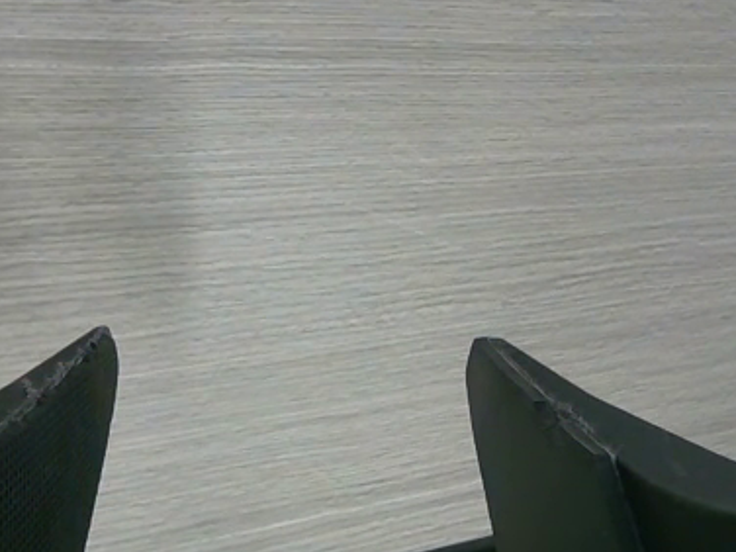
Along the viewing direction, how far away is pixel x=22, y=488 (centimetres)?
9.5cm

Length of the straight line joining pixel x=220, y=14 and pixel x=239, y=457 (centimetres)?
17.8cm

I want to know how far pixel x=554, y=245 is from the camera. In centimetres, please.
37.3cm

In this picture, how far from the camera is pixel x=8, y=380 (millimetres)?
275mm

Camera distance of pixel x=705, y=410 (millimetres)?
437mm

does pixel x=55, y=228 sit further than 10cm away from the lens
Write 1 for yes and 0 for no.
1

